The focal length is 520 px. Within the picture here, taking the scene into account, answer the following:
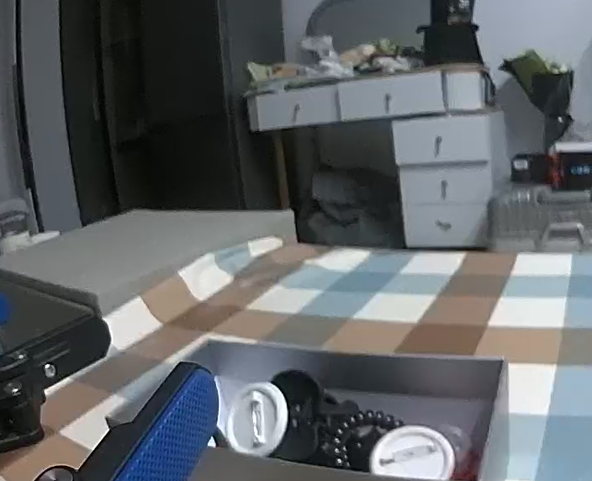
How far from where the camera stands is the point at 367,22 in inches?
82.35

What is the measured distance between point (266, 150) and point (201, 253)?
5.416ft

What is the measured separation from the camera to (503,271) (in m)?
0.527

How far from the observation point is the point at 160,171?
95.06 inches

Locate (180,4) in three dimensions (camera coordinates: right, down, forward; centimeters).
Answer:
(-55.9, -100.3, 208.3)

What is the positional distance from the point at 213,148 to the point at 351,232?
69.0 cm

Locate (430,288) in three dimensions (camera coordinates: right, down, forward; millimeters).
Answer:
(136, 50, 518)

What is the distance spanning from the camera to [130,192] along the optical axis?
2.635 m

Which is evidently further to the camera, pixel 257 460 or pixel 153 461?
pixel 257 460

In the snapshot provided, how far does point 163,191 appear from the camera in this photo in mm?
2439

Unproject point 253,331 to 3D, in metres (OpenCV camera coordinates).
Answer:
(-0.042, 0.086, 0.488)

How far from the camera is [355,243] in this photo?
2.052 metres

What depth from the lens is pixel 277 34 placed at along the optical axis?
2334mm

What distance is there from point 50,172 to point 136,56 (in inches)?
39.90

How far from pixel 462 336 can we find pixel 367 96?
1.494m

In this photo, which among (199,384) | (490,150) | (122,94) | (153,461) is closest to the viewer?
(153,461)

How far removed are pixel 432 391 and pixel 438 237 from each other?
1621 millimetres

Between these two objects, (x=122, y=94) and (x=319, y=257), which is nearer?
(x=319, y=257)

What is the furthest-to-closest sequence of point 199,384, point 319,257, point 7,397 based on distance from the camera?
point 319,257, point 7,397, point 199,384

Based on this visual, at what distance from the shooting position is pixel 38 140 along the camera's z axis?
2.944 m

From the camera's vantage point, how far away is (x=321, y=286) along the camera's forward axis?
58.3 cm

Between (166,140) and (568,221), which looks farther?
(166,140)

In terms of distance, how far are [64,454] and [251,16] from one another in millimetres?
2166
